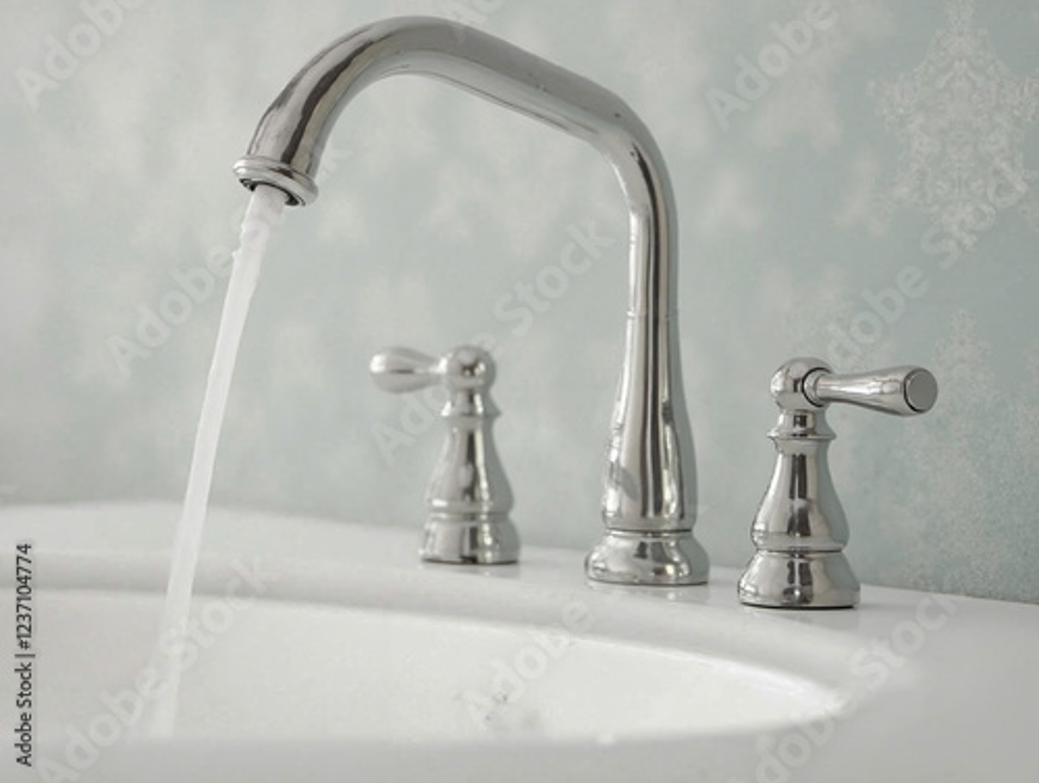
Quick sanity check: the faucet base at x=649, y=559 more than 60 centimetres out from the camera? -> Yes
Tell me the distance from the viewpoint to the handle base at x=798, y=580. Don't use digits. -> Ninety-eight centimetres
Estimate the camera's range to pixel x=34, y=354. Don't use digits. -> One hundred forty-six centimetres
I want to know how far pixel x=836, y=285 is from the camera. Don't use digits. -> One hundred eight centimetres
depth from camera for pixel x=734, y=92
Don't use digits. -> One hundred twelve centimetres
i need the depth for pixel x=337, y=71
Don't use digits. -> Eighty-eight centimetres
